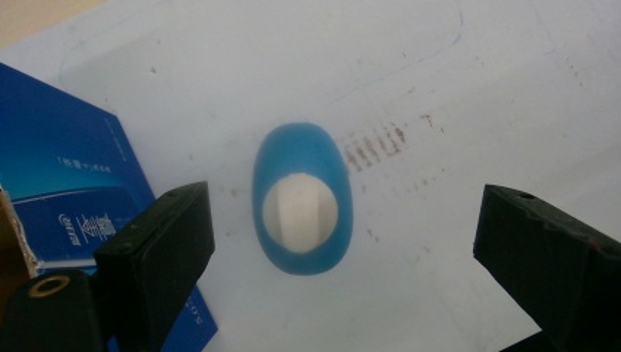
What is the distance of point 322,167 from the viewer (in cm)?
15.2

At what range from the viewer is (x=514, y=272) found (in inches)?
3.20

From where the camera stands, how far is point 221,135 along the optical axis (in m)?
0.330

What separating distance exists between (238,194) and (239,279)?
0.086m

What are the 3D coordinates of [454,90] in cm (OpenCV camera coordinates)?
(15.0, -9.0, 33.0)

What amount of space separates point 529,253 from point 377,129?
262mm

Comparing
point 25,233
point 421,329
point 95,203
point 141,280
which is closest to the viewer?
point 141,280

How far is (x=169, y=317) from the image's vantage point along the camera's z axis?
7.3 cm

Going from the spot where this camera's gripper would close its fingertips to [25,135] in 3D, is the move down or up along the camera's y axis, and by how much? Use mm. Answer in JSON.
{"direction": "up", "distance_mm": 33}

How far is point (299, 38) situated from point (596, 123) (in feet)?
1.055

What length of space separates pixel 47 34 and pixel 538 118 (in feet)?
1.732

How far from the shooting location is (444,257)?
12.69 inches

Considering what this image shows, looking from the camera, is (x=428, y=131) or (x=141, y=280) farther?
(x=428, y=131)

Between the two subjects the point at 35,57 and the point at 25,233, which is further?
the point at 35,57

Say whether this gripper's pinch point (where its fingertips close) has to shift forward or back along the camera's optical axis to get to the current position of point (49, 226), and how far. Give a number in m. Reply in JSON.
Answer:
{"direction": "forward", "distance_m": 0.068}

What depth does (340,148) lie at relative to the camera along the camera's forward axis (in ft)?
1.078

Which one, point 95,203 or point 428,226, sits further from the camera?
point 428,226

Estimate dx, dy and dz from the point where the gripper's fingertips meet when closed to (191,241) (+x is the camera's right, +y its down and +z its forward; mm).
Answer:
(-42, 10, -29)

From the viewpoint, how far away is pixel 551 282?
70 mm

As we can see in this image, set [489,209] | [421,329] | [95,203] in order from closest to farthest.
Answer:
[489,209] < [95,203] < [421,329]

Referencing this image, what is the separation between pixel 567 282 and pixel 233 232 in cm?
29.3

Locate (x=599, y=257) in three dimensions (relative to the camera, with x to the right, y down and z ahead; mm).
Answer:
(54, 15, 59)

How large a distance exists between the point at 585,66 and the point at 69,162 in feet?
1.583

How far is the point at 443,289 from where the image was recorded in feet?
1.053

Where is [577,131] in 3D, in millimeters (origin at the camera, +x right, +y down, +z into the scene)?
(277, -47, 327)

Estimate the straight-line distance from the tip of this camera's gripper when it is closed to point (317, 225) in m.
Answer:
0.021

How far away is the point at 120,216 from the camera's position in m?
0.253
